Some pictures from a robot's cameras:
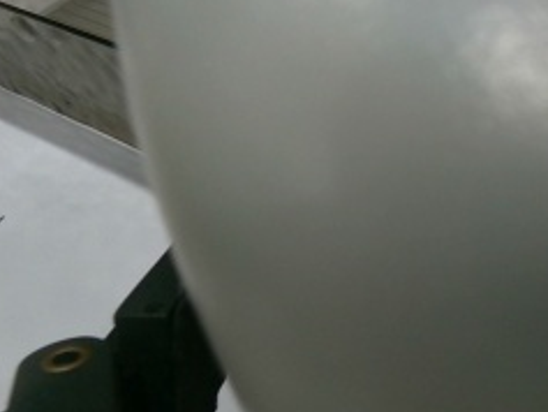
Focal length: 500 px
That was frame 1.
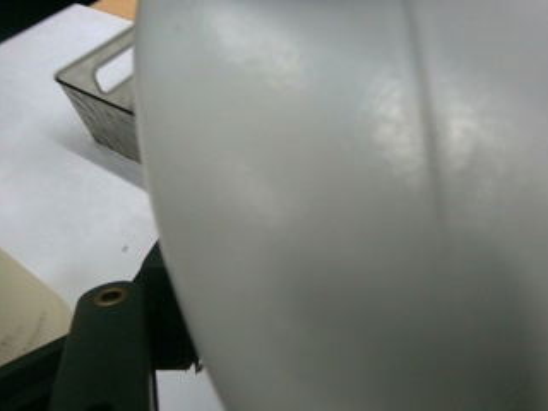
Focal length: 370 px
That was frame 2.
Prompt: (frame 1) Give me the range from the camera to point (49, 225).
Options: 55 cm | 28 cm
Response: 28 cm

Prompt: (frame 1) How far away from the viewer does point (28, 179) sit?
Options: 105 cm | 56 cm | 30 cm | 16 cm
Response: 30 cm

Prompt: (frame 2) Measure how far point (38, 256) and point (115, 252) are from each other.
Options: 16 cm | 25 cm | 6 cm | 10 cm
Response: 6 cm

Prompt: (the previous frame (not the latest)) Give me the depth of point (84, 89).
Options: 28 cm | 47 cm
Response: 28 cm

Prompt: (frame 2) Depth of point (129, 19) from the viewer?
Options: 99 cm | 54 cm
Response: 54 cm

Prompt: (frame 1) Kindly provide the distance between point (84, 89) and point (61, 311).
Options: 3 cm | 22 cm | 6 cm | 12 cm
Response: 12 cm

